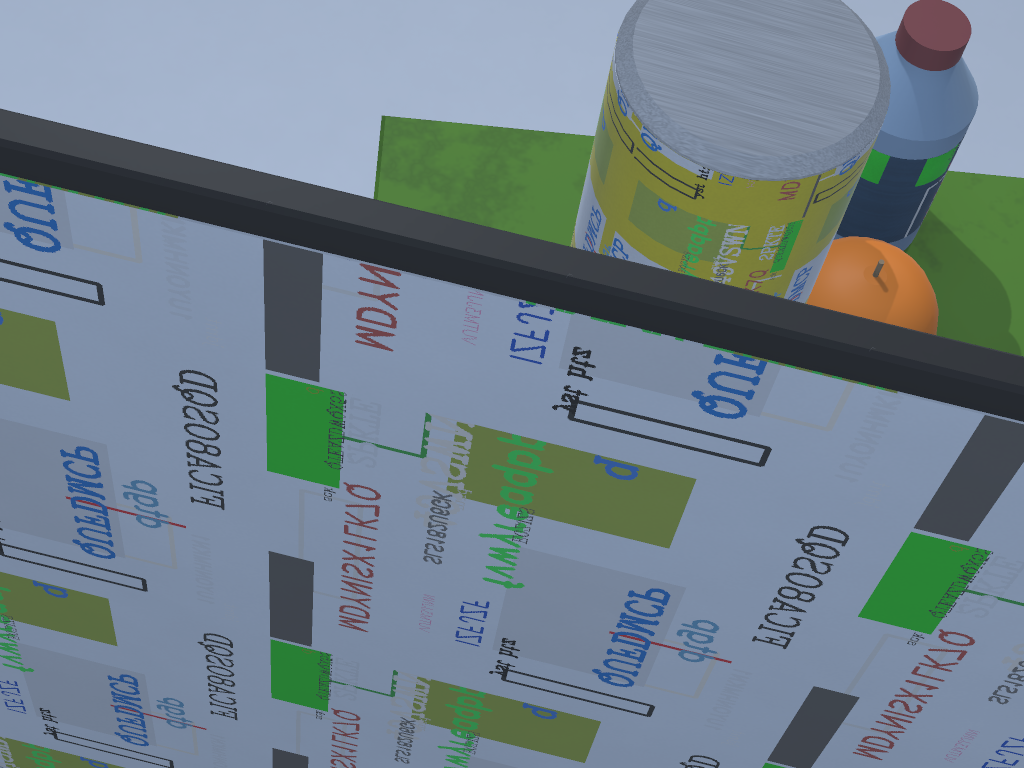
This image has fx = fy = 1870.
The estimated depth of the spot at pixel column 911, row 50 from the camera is 31.7 inches.
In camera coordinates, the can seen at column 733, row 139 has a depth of 18.7 inches.
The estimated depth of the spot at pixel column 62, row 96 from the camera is 80.6 inches.
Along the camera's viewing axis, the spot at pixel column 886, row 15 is 88.1 inches out.
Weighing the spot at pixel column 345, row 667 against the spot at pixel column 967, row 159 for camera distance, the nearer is the spot at pixel column 345, row 667.
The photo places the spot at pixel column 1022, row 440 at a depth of 13.1 inches.
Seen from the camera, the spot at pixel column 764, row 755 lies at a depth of 18.7 inches.
